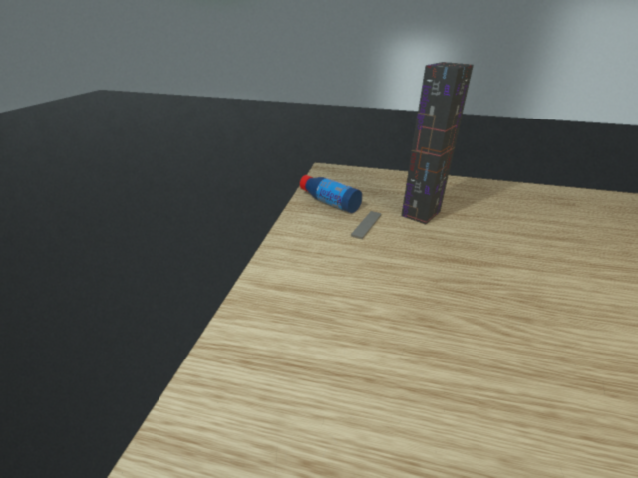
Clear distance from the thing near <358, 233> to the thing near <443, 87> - 3 centimeters
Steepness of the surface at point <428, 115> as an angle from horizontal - 90°
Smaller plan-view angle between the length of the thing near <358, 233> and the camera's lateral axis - 63°
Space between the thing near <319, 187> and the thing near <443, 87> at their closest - 7 centimeters
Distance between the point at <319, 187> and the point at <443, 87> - 26 centimeters
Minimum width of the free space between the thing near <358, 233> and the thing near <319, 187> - 2 centimeters
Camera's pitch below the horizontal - 32°
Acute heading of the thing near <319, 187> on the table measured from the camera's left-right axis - 42°
